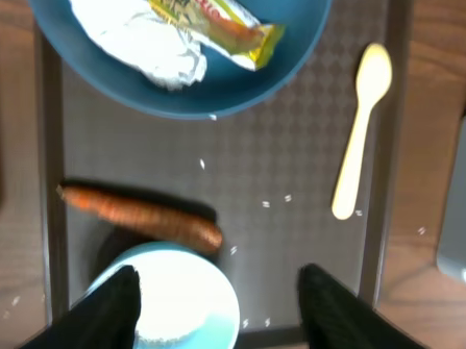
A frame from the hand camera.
Input: Hit the brownish carrot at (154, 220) sideways toward the nearest side edge of the frame. Which way is that, right or left?
Output: left
Input: On a round trip from its current spot to the brownish carrot and back, does the gripper's return leg head left in the camera view?
Output: no
